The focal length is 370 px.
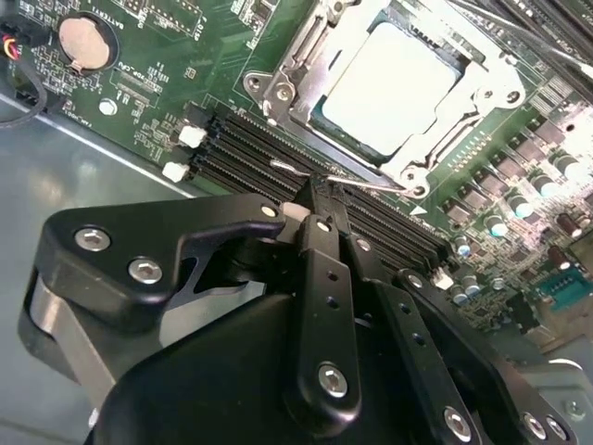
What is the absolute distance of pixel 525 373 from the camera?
0.620 ft

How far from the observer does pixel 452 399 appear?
2.76 inches

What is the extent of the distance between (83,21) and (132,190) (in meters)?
0.07

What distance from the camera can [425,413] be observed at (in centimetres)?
6.4

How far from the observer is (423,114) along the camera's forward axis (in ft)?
0.50

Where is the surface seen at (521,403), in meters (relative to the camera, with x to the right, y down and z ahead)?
(0.050, 0.041, 0.081)

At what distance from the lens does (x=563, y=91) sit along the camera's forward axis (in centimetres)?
15.1

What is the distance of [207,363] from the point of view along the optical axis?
62 millimetres

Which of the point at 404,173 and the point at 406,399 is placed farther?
the point at 404,173

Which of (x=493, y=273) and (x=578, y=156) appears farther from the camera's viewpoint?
(x=493, y=273)

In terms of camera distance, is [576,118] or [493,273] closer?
[576,118]

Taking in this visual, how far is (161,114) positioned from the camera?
0.17 metres

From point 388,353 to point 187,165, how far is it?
124 mm

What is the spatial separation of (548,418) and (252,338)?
6.9 cm

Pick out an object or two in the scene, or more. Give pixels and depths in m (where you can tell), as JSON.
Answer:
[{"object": "cpu cover", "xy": [289, 69], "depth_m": 0.149}, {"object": "thin wire locking lever", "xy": [283, 165]}]

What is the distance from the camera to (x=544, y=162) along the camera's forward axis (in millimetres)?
170

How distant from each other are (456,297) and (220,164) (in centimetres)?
15.3

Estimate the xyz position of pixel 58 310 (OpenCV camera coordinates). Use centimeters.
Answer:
(-4.5, 1.7, 6.9)
